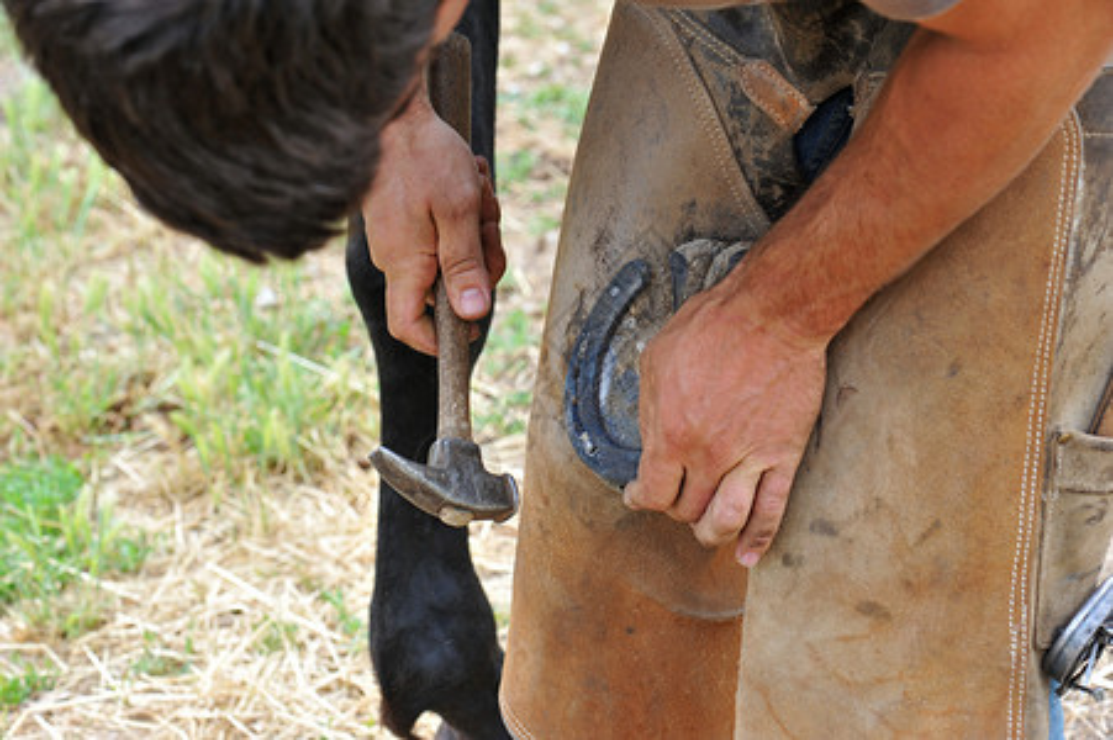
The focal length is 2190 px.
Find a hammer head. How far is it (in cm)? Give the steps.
Position in the image: (450, 482)
Edges: (371, 460), (517, 501)
Size in pixels = √((517 - 371)² + (501 - 460)²) = 152 px
Actual size ≈ 9.5 cm
Depth = focal length × actual size / size in pixels = 2190 × 9.5 / 152 = 136.9 cm
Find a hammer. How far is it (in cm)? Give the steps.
Position in the image: (455, 445)
Edges: (450, 524), (455, 35)
Size in pixels = √((455 - 450)² + (524 - 35)²) = 489 px
Actual size ≈ 30.9 cm
Depth = focal length × actual size / size in pixels = 2190 × 30.9 / 489 = 138.4 cm
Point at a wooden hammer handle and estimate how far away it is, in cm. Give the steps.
Position in the image: (450, 324)
Edges: (455, 33), (455, 437)
Size in pixels = 437 - 33 = 404 px
Actual size ≈ 27.0 cm
Depth = focal length × actual size / size in pixels = 2190 × 27.0 / 404 = 146.4 cm
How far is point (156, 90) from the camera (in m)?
1.13
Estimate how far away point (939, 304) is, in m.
1.24
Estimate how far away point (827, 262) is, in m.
1.22
